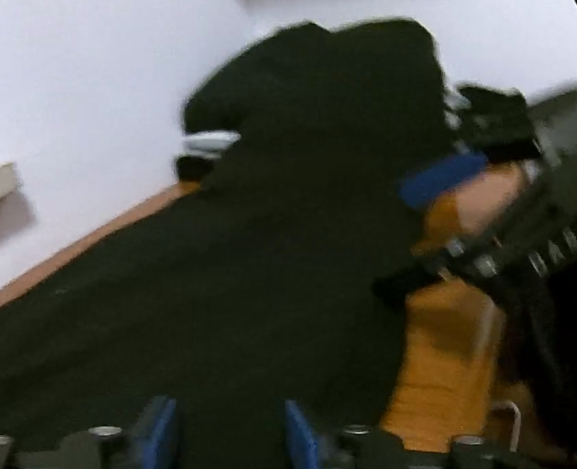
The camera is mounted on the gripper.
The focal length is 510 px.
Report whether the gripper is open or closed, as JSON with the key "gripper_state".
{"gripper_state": "open"}
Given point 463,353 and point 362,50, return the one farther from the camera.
point 362,50
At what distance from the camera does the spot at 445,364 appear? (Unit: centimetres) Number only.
23.1
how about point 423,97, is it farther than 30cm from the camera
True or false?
true
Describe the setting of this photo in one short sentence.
It is an indoor scene with a large dark cloth draped over something in front of a pale wall.
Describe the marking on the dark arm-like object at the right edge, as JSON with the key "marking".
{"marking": "pale lettering, partly cut off by the edge of the photo"}
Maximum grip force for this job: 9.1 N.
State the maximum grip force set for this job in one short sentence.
The maximum grip force is 9.1 N.
